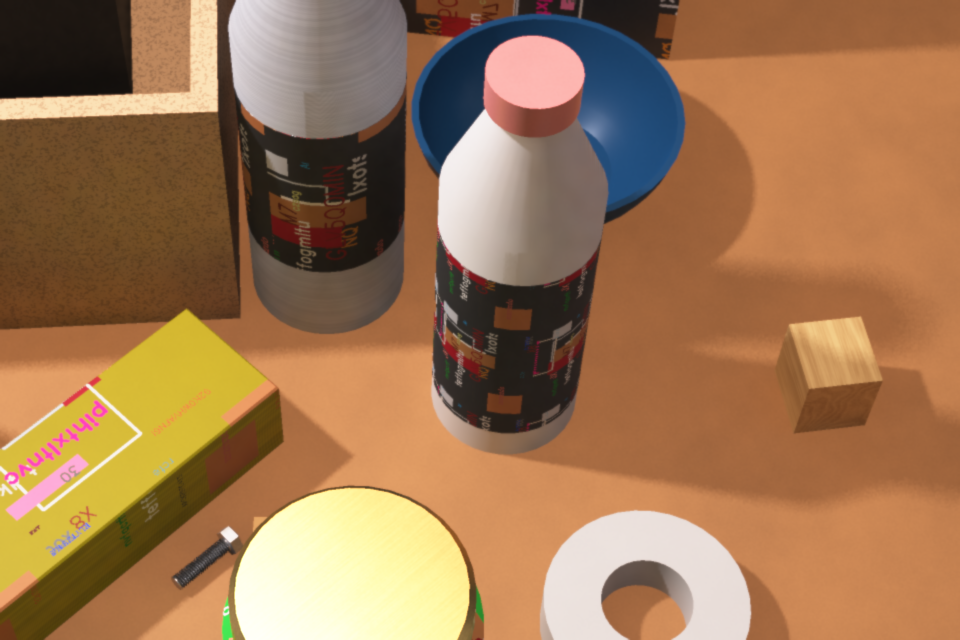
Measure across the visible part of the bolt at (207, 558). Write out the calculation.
True size ≈ 2.7 cm
Opposite edges: (175, 584), (237, 535)
Apparent size = √((237 − 175)² + (584 − 535)²) = 79 px
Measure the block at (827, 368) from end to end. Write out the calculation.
True size ≈ 4.2 cm
Opposite edges: (822, 321), (834, 428)
Apparent size = √((834 − 822)² + (428 − 321)²) = 108 px
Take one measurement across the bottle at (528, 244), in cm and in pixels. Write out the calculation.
True size ≈ 5.4 cm
Opposite edges: (437, 241), (599, 248)
Apparent size = √((599 − 437)² + (248 − 241)²) = 162 px
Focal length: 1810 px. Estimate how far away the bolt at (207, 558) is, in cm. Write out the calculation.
Depth = focal length × true size ÷ apparent size = 1810 × 2.7 ÷ 79 = 61.9 cm
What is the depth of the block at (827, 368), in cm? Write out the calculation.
Depth = focal length × true size ÷ apparent size = 1810 × 4.2 ÷ 108 = 70.4 cm
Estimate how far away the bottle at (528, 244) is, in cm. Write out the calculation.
Depth = focal length × true size ÷ apparent size = 1810 × 5.4 ÷ 162 = 60.3 cm
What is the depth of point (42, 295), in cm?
68.3
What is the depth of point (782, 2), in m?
0.82
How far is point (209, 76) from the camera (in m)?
0.62
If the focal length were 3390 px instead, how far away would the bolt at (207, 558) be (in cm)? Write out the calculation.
Depth = focal length × true size ÷ apparent size = 3390 × 2.7 ÷ 79 = 115.9 cm
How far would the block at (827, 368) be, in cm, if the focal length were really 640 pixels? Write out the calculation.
Depth = focal length × true size ÷ apparent size = 640 × 4.2 ÷ 108 = 24.9 cm
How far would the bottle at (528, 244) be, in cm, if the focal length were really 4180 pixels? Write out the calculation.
Depth = focal length × true size ÷ apparent size = 4180 × 5.4 ÷ 162 = 139.3 cm
